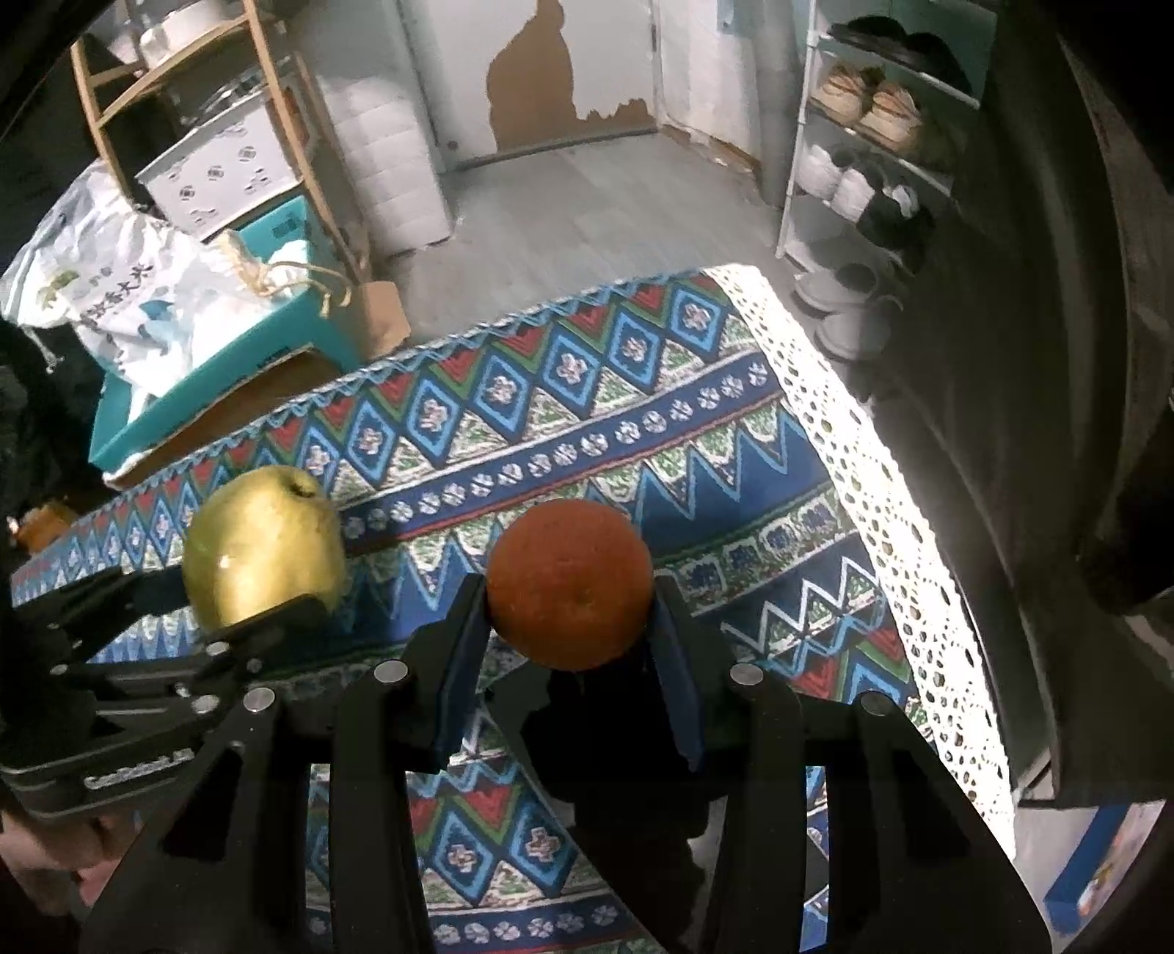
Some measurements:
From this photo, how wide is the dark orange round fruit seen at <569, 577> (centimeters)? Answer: About 4.1 cm.
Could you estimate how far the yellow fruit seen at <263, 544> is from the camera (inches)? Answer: Estimated at 5.0 in.
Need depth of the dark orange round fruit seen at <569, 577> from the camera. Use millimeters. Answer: 101 mm from the camera.
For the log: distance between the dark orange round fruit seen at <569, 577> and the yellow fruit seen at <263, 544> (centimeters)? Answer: Best guess: 10.7 cm.
